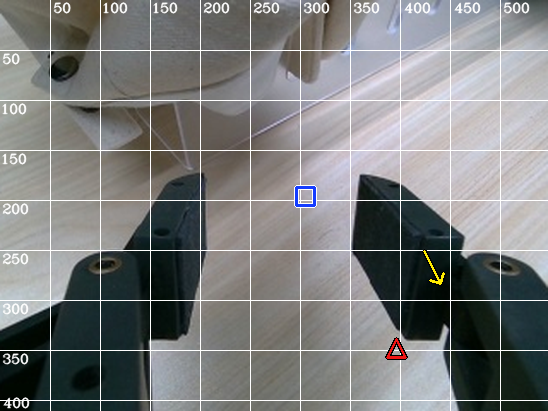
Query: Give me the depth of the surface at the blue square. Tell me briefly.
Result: That's 183 millimeters.
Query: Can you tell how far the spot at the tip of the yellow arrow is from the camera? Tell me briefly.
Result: About 82 millimeters from the camera.
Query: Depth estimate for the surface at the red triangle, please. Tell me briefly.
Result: It's about 141 millimeters away.
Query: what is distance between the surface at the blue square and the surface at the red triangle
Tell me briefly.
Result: The distance is about 78 millimeters.
